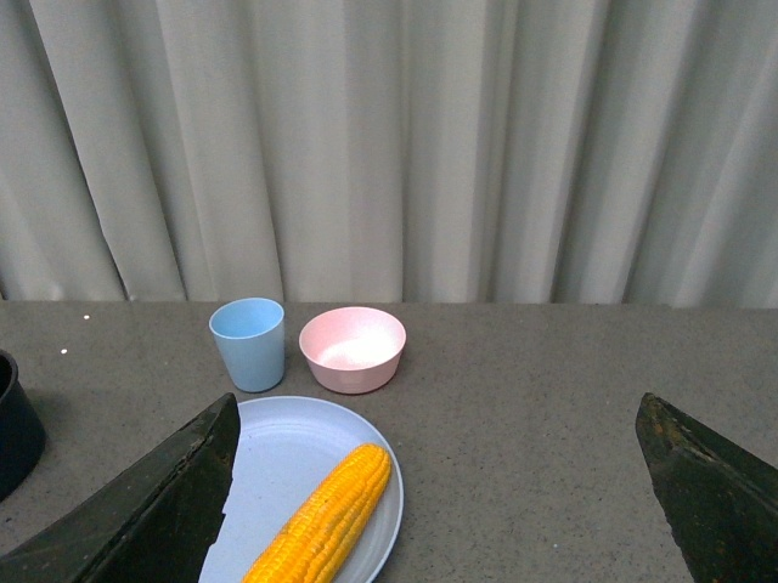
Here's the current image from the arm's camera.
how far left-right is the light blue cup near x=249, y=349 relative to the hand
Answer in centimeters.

left: 15.4 centimeters

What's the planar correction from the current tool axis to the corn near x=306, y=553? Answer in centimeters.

left: 6.4 centimeters and down: 24.0 centimeters

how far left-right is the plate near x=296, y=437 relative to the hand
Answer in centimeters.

left: 10.0 centimeters

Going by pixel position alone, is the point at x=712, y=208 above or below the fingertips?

above

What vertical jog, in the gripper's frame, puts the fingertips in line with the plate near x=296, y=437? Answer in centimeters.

down: 28.5 centimeters

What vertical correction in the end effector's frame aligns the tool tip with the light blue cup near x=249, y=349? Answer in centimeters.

down: 22.8 centimeters

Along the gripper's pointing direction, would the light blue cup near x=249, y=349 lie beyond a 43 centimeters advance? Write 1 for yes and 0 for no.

0

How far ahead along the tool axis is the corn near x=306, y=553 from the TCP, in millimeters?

117 millimeters

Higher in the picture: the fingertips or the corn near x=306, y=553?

the fingertips

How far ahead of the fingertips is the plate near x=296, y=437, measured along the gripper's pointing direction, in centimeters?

26.3 centimeters

